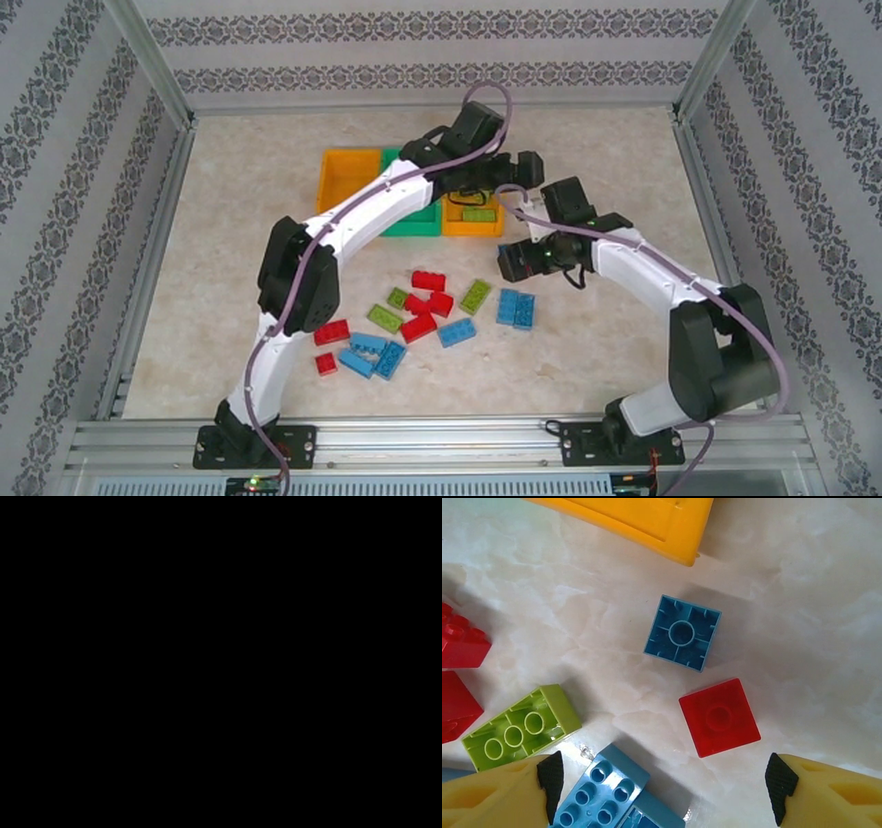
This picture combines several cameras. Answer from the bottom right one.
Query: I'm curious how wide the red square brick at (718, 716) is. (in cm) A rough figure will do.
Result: 3 cm.
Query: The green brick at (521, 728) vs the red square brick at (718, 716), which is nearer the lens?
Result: The red square brick.
